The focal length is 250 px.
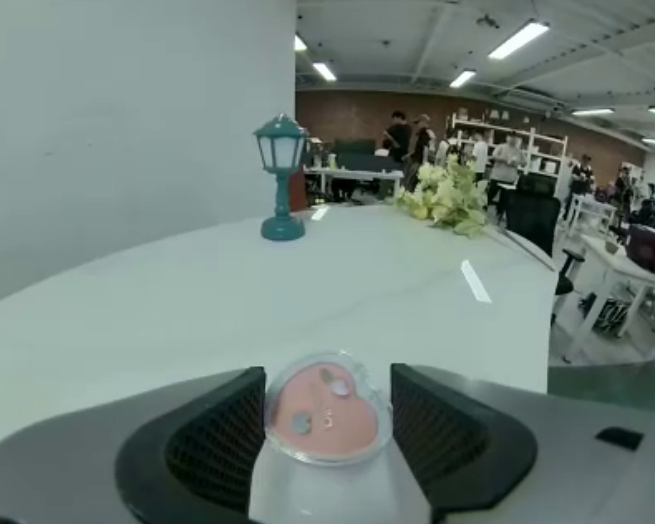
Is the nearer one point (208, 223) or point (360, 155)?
point (208, 223)

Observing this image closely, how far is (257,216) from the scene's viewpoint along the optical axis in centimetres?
138.9

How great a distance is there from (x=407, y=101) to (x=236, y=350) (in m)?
5.386

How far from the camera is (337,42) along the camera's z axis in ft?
10.631

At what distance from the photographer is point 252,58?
1035 millimetres

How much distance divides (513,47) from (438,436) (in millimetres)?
3782

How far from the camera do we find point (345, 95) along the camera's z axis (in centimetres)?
423.6

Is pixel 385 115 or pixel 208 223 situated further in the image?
pixel 385 115

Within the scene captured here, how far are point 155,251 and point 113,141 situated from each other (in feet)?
1.449

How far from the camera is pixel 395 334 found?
0.221 metres

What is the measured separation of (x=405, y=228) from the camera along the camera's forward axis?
0.470m

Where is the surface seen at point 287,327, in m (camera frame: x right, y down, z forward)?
(-0.036, 0.061, 0.226)

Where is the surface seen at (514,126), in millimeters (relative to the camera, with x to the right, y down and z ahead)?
(3981, -2802, 4116)

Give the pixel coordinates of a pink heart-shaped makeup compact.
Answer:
(327, 415)

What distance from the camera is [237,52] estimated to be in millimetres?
905

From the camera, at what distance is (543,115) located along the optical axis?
3.882 meters

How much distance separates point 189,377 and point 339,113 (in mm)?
5125

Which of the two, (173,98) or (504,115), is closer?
(173,98)
